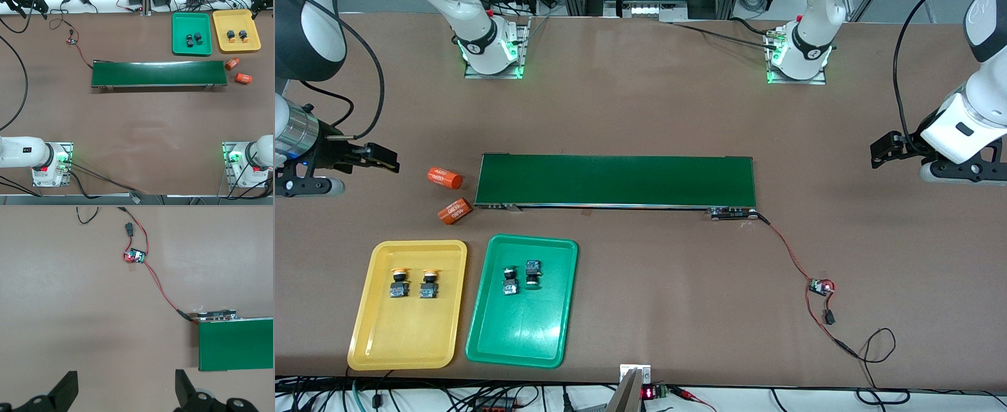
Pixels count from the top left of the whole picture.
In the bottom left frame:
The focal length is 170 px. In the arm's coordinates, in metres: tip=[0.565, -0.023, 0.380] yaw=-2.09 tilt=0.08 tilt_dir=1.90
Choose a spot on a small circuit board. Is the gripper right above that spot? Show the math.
Small circuit board: at (136, 255)
Spot straight below the gripper: (140, 313)
Offset right in the image ≈ -0.008 m
Offset up in the image ≈ 0.182 m
Image right, in the arm's axes = (cos(yaw), sin(yaw)) = (cos(-2.09), sin(-2.09)) = (-0.496, -0.868)
Image up, in the arm's axes = (-sin(yaw), cos(yaw)) = (0.868, -0.496)
Move = offset right × image right + offset up × image up = -0.008 × (-0.496, -0.868) + 0.182 × (0.868, -0.496) = (0.162, -0.083) m
Goal = tip + move = (0.565, -0.023) + (0.162, -0.083) = (0.727, -0.106) m
Length of the move = √(0.162² + (-0.083)²) = 0.182 m
Lined up (within 0.02 m)? 0.182 ≥ 0.02, so no
